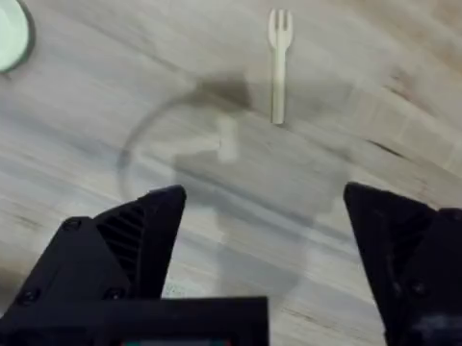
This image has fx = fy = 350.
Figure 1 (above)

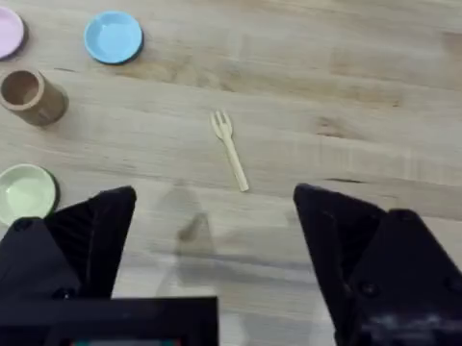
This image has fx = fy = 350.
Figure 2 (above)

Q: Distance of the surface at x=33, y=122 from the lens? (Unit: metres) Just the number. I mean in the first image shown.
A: 0.346
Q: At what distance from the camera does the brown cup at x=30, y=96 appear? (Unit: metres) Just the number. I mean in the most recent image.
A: 0.433
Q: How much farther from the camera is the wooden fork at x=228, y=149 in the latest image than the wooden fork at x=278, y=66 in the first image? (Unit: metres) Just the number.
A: 0.111
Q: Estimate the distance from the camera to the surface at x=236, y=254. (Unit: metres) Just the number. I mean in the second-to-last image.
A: 0.400
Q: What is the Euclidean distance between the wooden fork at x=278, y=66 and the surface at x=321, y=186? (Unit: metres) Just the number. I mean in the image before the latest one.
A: 0.142
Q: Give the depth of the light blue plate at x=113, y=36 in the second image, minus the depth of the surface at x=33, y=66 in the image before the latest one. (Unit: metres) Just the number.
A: 0.144
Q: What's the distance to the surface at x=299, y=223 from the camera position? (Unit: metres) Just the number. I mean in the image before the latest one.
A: 0.399
